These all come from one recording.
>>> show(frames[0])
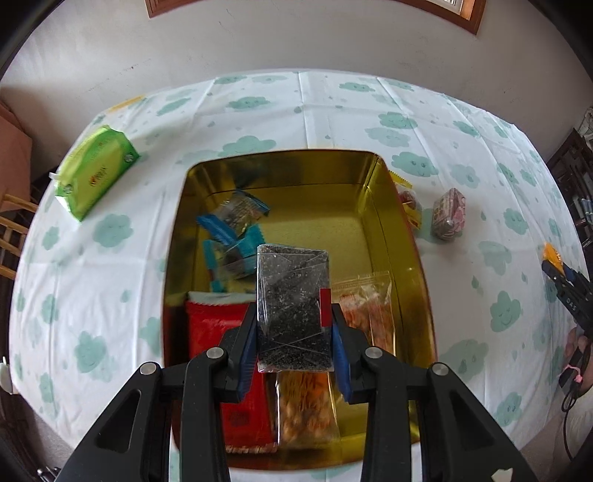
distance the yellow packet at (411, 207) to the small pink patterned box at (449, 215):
4.0 cm.
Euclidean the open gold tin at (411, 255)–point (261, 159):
14.6 cm.
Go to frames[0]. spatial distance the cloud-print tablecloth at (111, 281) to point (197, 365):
20.4 cm.
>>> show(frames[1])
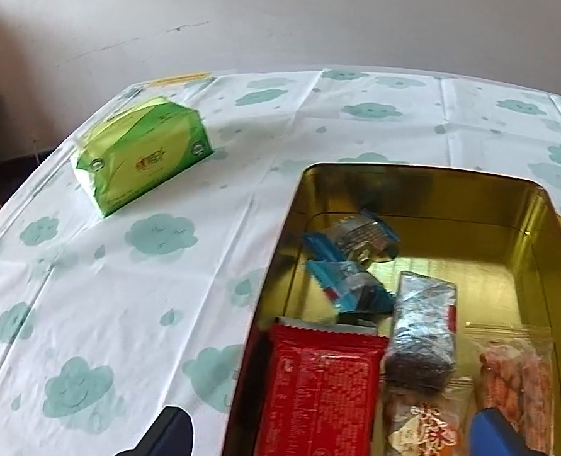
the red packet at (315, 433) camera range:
15.6 cm.
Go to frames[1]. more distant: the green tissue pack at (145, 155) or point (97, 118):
Point (97, 118).
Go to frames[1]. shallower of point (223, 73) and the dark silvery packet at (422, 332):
The dark silvery packet at (422, 332).
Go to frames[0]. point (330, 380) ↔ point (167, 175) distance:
27.9 cm.
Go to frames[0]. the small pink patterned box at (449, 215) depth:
18.4 cm.
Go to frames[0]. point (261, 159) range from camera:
18.7 cm.
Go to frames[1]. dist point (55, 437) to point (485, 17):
128.4 cm.
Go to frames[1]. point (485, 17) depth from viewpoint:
91.5 cm.
